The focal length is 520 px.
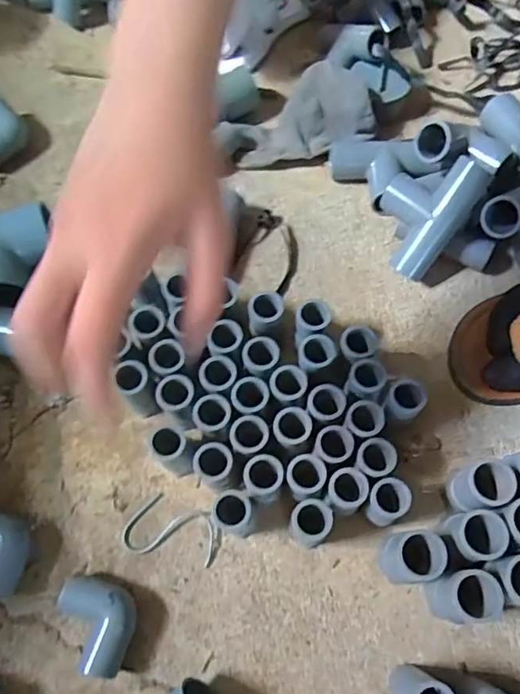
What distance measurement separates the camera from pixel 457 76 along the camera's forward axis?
0.592m

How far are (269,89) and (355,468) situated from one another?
43.0cm

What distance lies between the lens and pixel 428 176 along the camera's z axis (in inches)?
19.57

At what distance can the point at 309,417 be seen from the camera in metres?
0.383

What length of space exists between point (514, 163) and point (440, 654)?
1.338 feet

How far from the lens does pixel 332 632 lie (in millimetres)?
364

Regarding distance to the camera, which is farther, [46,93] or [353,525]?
[46,93]

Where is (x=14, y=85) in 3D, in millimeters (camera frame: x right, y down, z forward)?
(-264, -279, 613)

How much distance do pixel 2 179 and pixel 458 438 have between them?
0.507 m

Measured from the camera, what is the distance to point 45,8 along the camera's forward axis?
2.138 feet

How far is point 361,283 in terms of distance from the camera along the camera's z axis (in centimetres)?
48.8

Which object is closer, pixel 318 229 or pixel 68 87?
pixel 318 229

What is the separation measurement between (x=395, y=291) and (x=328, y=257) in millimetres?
70

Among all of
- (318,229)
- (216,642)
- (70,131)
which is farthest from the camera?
(70,131)

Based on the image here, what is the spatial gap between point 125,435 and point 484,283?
34.9 centimetres

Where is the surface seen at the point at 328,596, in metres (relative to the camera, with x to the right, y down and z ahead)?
(0.052, 0.189, 0.374)

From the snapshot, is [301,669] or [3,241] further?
[3,241]

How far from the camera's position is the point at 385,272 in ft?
1.611

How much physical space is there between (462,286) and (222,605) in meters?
0.347

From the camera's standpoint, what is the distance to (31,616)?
15.04 inches

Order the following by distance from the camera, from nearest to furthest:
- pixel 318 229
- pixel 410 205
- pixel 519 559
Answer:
pixel 519 559 → pixel 410 205 → pixel 318 229

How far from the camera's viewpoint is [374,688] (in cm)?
34.9

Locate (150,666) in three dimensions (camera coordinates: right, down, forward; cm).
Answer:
(-8.1, 23.5, 36.4)
